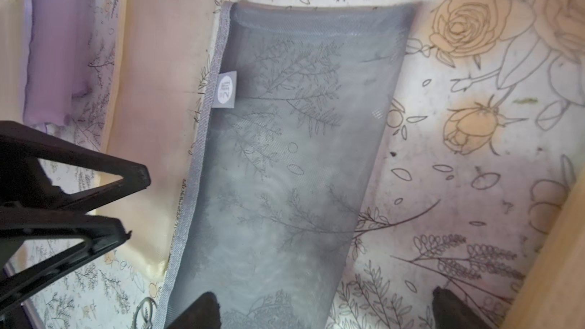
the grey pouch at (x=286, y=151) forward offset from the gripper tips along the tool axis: 6.4 centimeters.
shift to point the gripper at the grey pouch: 2.3 centimeters left, 3.5 centimeters up.
